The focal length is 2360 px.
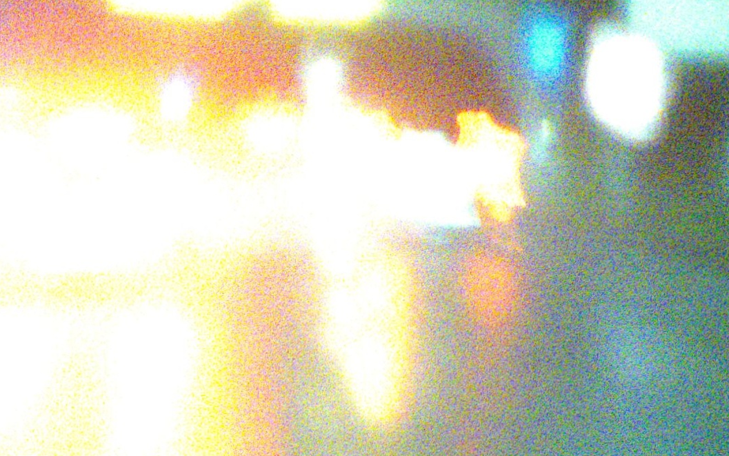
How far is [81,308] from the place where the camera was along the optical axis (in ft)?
64.0

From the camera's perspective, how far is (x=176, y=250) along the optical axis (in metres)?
19.7

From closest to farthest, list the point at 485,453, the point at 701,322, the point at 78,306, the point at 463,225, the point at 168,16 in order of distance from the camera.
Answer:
the point at 485,453 < the point at 78,306 < the point at 463,225 < the point at 701,322 < the point at 168,16

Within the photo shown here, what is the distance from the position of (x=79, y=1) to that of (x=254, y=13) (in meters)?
5.80

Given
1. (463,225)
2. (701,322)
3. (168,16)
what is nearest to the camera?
(463,225)

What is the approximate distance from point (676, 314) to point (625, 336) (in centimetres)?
88

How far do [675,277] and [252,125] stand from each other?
42.9 metres

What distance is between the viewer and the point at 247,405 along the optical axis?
12.7m

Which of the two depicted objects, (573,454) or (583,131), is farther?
(583,131)

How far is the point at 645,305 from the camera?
37327mm

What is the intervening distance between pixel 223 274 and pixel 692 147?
61.8 feet

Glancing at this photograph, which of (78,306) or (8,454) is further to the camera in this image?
(78,306)

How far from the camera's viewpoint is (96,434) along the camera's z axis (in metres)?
11.6

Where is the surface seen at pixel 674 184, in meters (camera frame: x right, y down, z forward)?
(4.90, -0.69, 37.28)

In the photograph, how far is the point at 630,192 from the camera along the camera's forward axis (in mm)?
37448

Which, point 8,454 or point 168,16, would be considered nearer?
point 8,454

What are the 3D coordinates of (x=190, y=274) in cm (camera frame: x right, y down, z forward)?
(-144, 39, 1966)

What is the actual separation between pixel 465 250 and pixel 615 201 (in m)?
9.43

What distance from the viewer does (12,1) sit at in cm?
7730

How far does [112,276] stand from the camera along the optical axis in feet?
64.0

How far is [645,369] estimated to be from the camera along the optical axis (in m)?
37.4

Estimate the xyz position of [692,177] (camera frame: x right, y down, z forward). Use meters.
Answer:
(5.19, -0.80, 37.33)

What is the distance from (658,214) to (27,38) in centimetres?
4329
